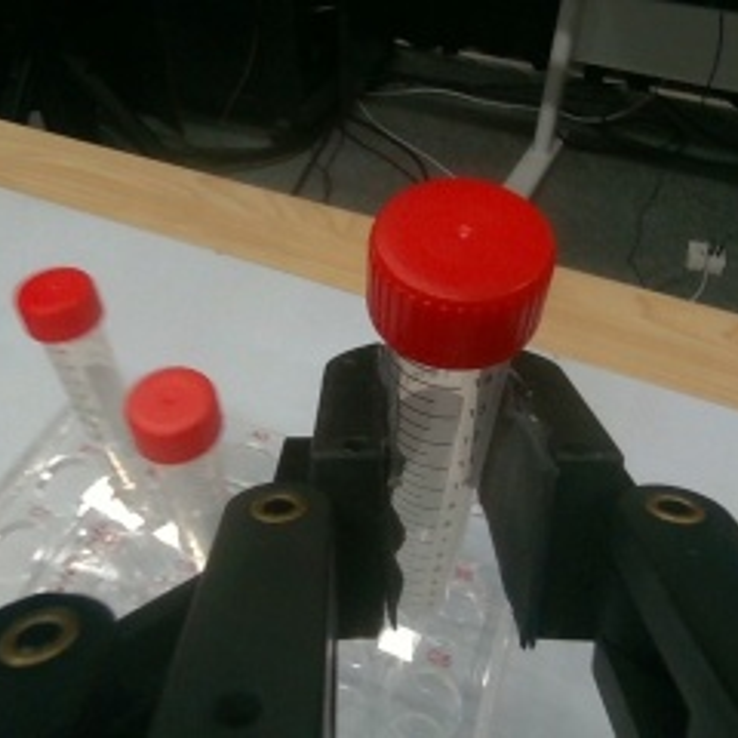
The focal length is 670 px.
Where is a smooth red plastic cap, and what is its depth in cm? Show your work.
Pixel: (459, 250)
Edges: (456, 368), (466, 181)
Span in the image = sqrt((466 - 456)^2 + (368 - 181)^2) = 187 px
Real span: about 1.8 cm
Distance = focal length * real span / span in the image = 670 * 1.8 / 187 = 6.4 cm
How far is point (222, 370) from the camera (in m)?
0.33
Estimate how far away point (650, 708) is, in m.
0.07
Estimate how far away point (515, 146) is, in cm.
172.6
